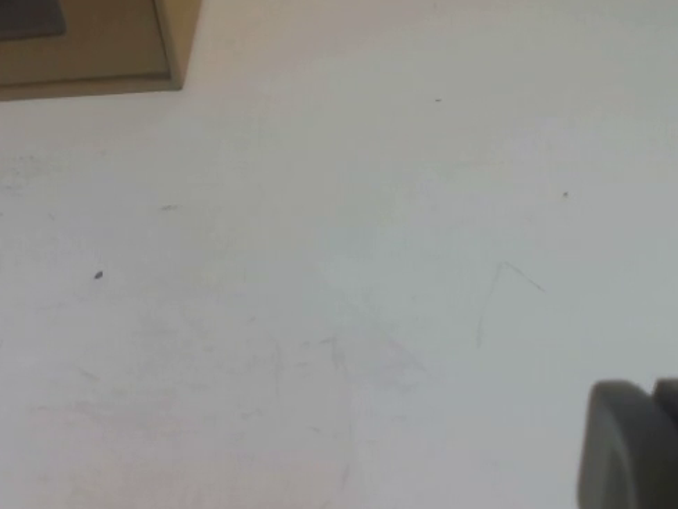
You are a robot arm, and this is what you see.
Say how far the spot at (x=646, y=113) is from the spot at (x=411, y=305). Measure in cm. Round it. Close to 16 cm.
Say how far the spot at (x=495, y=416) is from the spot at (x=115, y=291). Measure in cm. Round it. Close to 15 cm.
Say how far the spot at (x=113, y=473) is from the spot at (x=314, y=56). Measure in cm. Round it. Close to 26 cm.
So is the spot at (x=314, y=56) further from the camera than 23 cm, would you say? Yep.
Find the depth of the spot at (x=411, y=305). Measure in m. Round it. That's 0.31 m.
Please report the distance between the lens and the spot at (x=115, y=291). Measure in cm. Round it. 33 cm, roughly.
